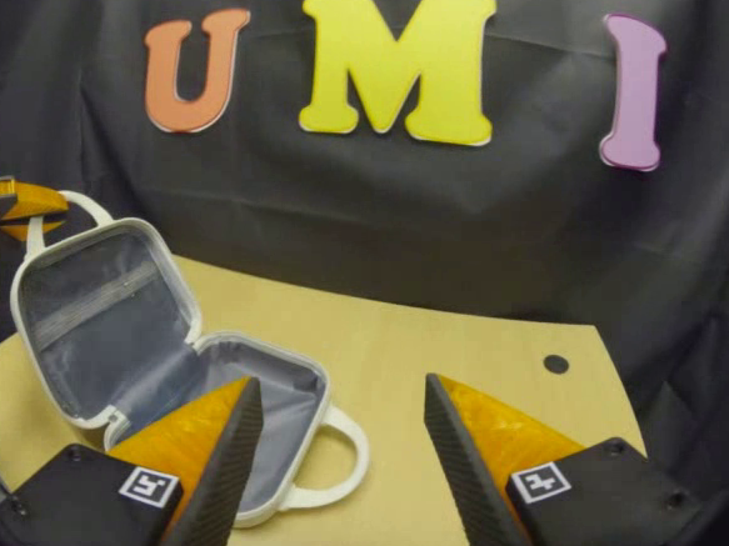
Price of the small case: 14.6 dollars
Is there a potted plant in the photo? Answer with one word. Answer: No
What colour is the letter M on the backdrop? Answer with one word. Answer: Yellow
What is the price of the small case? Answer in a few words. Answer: 14.6 dollars
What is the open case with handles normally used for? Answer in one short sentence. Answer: It is used for storing and carrying small items.
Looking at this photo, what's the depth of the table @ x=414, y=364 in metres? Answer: The estimated depth of the table @ x=414, y=364 from the camera is 0.657 meters.
